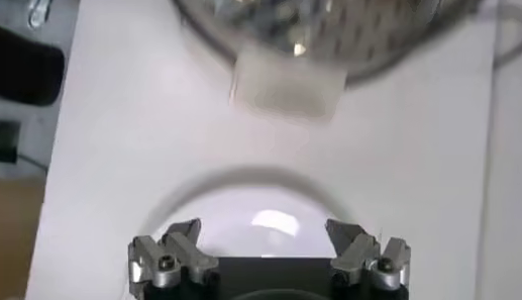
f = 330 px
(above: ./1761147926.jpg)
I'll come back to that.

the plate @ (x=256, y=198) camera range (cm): 42.9
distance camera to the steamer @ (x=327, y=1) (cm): 31.4
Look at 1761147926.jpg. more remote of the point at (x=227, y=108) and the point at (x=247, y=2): point at (x=227, y=108)
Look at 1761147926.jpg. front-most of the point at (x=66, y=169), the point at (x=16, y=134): point at (x=66, y=169)
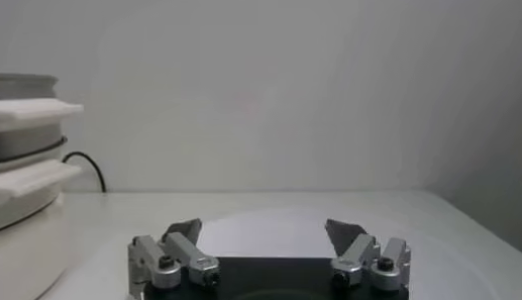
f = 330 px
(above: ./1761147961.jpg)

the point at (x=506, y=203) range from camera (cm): 63.4
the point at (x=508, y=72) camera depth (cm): 58.4
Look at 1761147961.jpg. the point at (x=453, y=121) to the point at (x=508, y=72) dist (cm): 11.9
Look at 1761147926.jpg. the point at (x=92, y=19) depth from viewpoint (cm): 42.8
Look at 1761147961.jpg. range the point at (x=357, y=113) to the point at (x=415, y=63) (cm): 13.1
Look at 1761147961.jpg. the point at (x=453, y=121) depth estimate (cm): 60.5
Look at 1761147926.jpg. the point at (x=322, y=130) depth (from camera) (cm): 45.5
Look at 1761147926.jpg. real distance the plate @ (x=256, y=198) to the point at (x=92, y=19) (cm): 32.1
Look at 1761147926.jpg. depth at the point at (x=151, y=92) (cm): 43.0
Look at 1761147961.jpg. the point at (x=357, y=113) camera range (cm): 60.8
